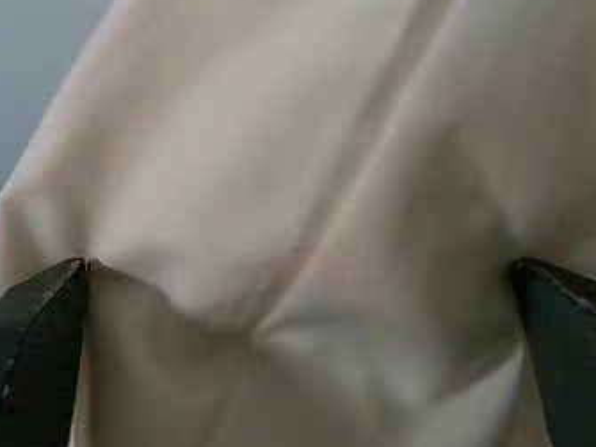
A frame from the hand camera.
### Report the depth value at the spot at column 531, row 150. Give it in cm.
10.4 centimeters

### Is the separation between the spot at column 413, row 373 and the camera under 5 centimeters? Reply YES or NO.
NO

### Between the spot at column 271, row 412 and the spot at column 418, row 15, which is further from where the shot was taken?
the spot at column 271, row 412

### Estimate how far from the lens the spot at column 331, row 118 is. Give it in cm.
9.3 centimeters

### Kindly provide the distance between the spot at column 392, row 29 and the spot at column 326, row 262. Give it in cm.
3.1 centimeters

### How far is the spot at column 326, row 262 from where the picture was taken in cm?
9.8 centimeters

